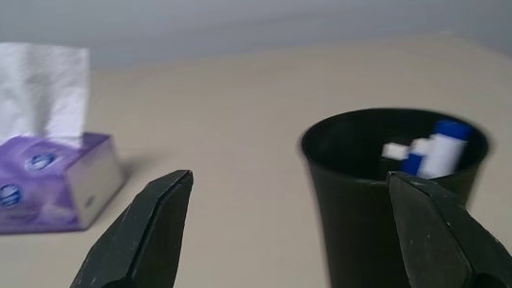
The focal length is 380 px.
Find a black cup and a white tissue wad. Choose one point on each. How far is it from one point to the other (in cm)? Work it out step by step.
Black cup: at (343, 146), depth ≈ 21.3 cm
White tissue wad: at (30, 85), depth ≈ 36.2 cm
Offset across the image ≈ 27.1 cm
Depth offset = 36.2 - 21.3 = 14.9 cm
Distance = √(offset across the image² + depth offset²) = √(27.1² + 14.9²) = 30.9 cm
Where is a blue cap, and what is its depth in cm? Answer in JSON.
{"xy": [452, 129], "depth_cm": 18.2}
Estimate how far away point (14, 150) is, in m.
0.352
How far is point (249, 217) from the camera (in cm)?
33.8
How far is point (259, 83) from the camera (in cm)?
75.8
